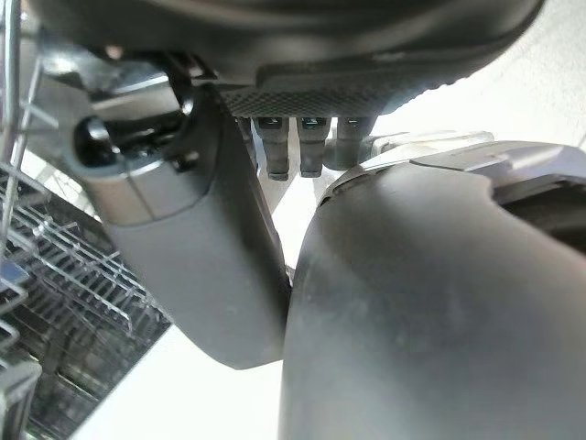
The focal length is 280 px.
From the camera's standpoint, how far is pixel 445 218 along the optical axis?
64mm

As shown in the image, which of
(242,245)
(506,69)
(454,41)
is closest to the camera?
(454,41)

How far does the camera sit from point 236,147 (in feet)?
0.20

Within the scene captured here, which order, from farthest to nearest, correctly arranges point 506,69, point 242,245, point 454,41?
point 506,69 > point 242,245 > point 454,41

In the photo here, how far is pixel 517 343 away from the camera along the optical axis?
5.3cm

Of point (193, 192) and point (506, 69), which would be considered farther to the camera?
point (506, 69)

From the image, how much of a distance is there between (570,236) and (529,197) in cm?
1.4

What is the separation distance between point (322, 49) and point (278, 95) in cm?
1.8

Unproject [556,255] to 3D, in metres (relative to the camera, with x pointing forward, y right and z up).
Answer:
(0.047, 0.045, -0.004)

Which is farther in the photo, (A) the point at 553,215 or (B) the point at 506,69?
(B) the point at 506,69

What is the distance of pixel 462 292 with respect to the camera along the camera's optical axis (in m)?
0.05

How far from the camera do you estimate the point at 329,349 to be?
0.185 feet

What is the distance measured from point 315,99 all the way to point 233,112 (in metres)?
0.02

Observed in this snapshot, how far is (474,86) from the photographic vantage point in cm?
55.2

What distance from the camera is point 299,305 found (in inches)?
2.79

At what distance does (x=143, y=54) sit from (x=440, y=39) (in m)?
0.05

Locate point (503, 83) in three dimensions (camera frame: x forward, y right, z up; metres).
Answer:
(0.537, 0.409, 0.281)

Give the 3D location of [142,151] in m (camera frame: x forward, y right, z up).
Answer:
(0.051, -0.027, 0.014)

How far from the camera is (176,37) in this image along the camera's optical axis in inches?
1.73

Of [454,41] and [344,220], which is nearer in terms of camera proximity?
[454,41]

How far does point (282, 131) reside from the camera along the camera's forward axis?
145mm

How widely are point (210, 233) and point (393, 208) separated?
0.05 metres
